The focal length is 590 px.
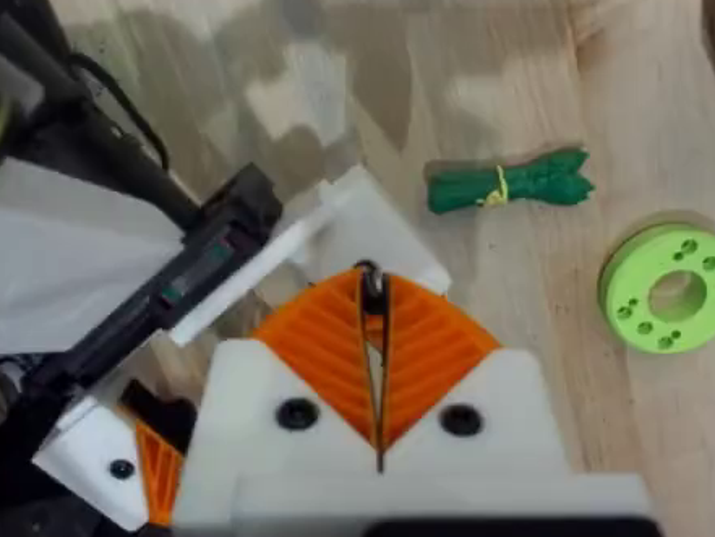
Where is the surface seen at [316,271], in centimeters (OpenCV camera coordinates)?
(-1.4, 0.1, 21.2)

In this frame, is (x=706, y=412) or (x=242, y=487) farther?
(x=706, y=412)

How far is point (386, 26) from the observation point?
1.133 ft

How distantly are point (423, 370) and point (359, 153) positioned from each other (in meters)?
0.258

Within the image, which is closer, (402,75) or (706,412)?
(402,75)

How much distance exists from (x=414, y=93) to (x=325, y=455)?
28.9 centimetres

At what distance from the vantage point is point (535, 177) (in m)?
0.356

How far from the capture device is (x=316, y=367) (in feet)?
0.445

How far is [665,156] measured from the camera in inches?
14.54

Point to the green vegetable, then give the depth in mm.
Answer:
(511, 184), 357 mm

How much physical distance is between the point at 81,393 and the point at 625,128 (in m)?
0.331

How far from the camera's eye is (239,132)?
37.1 centimetres

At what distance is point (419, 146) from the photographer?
37.1 centimetres

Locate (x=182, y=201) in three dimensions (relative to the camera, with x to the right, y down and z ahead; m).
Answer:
(-0.063, -0.024, 0.215)

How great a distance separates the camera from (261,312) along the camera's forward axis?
41.8 centimetres

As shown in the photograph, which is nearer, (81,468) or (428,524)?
(428,524)

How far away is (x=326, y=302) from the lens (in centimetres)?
15.8

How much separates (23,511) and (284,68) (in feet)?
5.166
